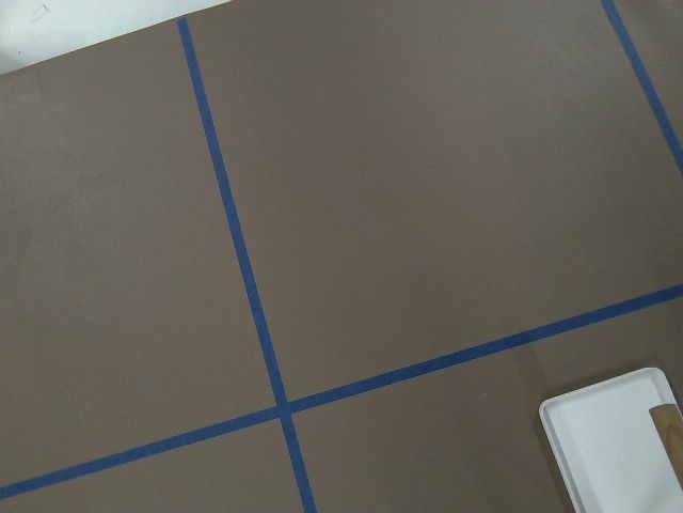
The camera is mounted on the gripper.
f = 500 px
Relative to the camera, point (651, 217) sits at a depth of 17.1 in.
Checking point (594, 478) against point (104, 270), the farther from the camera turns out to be point (104, 270).
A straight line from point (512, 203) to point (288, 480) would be 12.2 in long.
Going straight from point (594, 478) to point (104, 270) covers 18.2 in.
